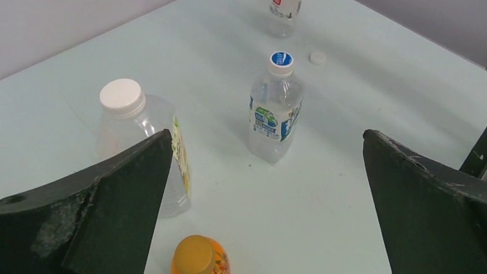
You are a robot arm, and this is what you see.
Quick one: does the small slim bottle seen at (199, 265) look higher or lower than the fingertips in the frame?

lower

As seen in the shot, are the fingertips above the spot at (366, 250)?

yes

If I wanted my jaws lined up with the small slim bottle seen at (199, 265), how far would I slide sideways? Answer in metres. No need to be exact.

0.07 left

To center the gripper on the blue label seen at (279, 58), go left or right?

right

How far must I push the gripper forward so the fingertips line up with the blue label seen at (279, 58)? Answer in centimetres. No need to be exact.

21

